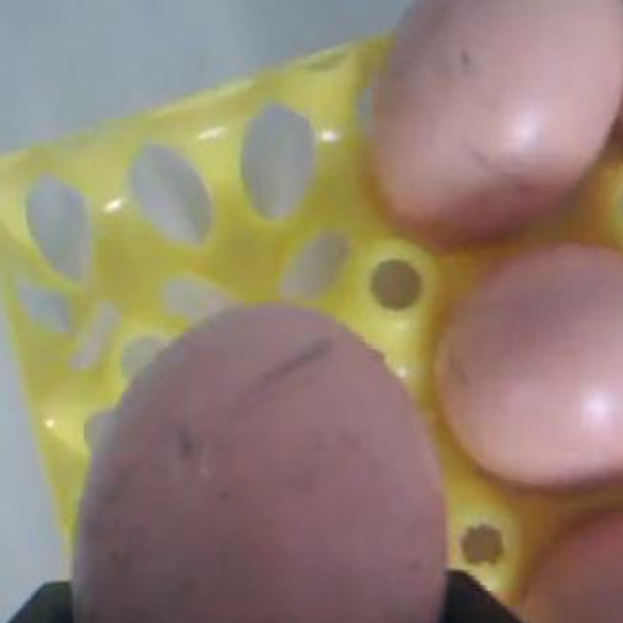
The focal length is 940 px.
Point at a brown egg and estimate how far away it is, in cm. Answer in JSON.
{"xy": [500, 80], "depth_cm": 15.5}
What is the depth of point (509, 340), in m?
0.152
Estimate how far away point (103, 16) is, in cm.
23.3
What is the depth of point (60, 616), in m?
0.105
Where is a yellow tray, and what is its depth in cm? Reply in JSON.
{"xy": [132, 227], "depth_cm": 18.7}
